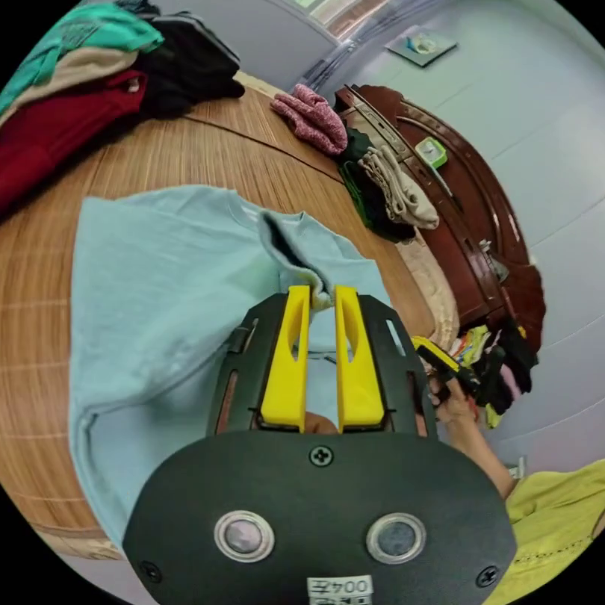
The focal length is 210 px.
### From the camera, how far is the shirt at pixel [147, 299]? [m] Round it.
0.25 m

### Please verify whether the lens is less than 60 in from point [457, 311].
Yep

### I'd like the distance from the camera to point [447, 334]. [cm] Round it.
92 cm

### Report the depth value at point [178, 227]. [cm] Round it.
32 cm

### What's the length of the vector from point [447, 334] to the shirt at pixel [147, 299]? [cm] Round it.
118 cm

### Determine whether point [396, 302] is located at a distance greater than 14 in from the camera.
Yep

